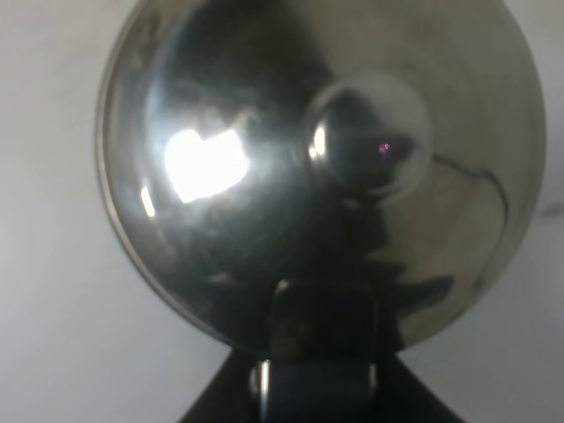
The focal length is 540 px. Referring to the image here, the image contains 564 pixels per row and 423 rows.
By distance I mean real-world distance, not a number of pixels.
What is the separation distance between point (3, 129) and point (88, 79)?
1.46 inches

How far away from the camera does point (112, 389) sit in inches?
8.59

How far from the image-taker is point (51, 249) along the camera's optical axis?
0.21 m

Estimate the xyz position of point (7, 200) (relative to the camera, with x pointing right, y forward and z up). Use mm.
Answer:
(-106, 209, 5)

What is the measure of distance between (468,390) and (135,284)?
15.6 cm

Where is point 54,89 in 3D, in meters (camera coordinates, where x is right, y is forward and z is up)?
(-0.089, 0.211, 0.048)

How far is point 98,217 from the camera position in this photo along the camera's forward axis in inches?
8.49

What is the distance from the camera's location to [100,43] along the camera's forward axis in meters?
0.21

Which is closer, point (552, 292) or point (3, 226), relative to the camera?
point (3, 226)

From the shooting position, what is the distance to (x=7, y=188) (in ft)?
0.69

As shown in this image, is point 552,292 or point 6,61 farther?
point 552,292

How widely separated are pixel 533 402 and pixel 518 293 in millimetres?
52

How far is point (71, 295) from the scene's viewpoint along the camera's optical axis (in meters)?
0.21

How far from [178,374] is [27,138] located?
111 mm

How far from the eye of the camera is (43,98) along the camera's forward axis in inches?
8.28

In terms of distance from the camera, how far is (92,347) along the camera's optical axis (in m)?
0.22
